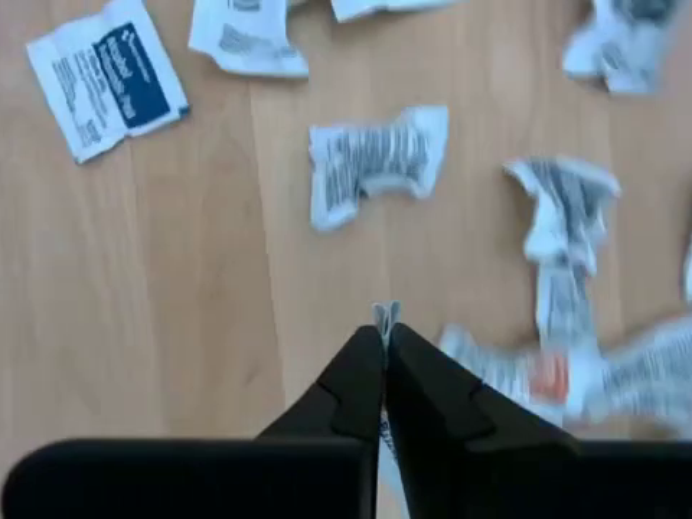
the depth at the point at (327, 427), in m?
0.060 m, roughly.
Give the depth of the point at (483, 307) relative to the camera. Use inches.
I'd say 7.3 in.
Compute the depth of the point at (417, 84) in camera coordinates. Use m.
The camera is 0.181 m from the point at (417, 84).
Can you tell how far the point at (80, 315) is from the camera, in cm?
Roughly 17.6 cm from the viewpoint.
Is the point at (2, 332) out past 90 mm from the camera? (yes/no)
yes
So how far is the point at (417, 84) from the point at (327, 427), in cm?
Somewhere around 15.2 cm.
